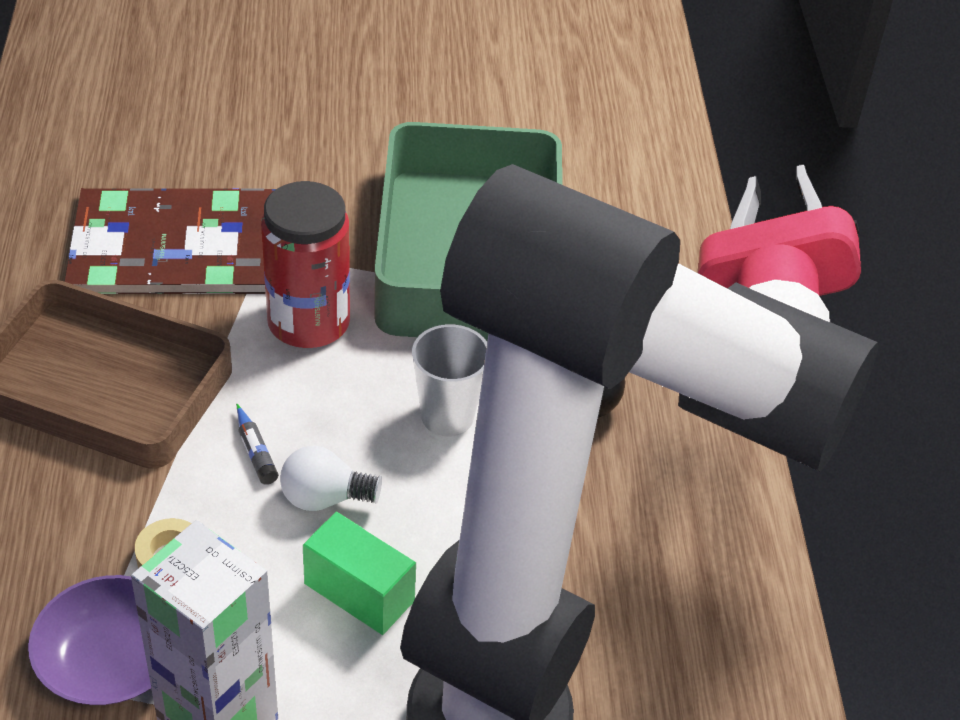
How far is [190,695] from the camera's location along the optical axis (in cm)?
116.6

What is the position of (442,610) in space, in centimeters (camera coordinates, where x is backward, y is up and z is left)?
(-112.7, -17.7, 2.6)

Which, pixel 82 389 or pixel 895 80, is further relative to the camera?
pixel 895 80

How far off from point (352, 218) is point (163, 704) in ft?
2.031

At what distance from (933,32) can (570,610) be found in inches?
110.80

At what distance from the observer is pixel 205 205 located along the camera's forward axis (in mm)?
1648

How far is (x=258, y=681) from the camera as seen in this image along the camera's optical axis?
1193 mm

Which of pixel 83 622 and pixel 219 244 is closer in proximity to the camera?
pixel 83 622

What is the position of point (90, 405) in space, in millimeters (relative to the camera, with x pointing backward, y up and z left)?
(-1467, -42, 358)

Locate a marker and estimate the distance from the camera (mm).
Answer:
(256, 448), 1424 mm

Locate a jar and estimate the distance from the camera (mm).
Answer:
(306, 264), 1447 mm

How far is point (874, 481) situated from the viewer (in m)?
2.690

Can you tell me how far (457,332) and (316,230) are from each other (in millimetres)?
156

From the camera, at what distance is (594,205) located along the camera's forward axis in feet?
3.022

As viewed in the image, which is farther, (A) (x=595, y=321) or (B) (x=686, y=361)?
(B) (x=686, y=361)

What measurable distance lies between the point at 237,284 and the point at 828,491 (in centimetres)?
140.2

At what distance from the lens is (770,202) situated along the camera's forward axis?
3172mm

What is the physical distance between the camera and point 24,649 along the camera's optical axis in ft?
4.232

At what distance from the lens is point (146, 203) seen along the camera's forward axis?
5.397 ft
